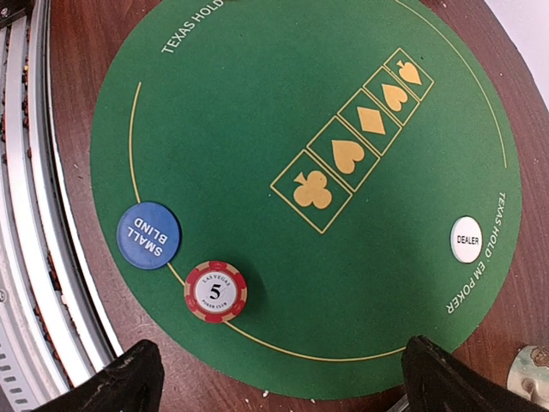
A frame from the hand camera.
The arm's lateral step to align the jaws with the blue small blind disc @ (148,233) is 10 cm left.
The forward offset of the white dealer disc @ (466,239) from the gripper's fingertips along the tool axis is 16 cm.
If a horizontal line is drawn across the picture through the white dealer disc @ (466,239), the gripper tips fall below it.
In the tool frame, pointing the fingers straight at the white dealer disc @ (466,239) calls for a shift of 19 cm right and 4 cm down.
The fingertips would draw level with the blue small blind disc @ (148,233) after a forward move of 11 cm.
